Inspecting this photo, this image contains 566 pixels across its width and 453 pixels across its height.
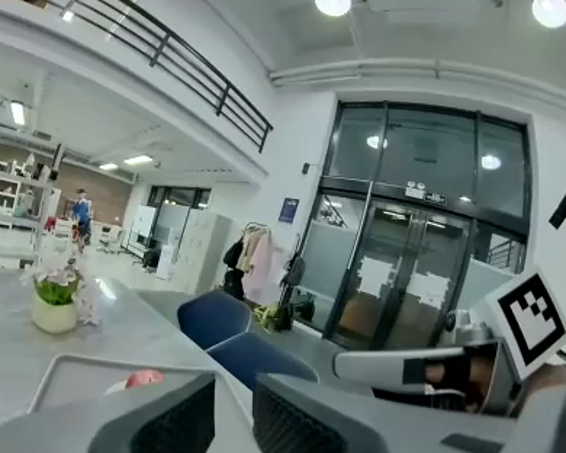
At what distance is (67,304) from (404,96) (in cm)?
513.2

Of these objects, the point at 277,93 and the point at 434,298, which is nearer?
the point at 434,298

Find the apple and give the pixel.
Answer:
[142, 376]

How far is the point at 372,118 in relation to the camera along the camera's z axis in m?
4.229

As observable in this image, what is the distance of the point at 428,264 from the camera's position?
3.162 metres

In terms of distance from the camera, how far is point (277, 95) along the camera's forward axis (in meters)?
4.869

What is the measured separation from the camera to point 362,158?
4.103m

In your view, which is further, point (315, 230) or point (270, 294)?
point (315, 230)

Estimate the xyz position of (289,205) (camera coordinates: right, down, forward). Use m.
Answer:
(0.122, -0.383, 4.074)

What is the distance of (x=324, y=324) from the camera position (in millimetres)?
3574

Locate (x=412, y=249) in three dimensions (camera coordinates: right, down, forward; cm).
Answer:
(203.4, 28.3, 332.9)

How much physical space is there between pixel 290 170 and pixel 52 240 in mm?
4983

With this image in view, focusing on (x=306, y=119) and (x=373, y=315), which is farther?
(x=306, y=119)

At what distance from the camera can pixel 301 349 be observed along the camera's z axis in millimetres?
2756

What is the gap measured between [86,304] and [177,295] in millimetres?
3710

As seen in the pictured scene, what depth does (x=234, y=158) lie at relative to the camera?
3768 mm

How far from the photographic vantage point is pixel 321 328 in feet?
11.704

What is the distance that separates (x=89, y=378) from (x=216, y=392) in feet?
0.907
